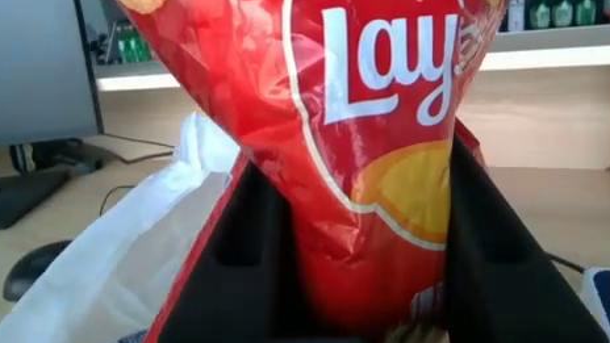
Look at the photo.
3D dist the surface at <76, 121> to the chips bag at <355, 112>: 603 millimeters
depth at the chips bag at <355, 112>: 70 millimeters
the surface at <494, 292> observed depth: 71 millimeters
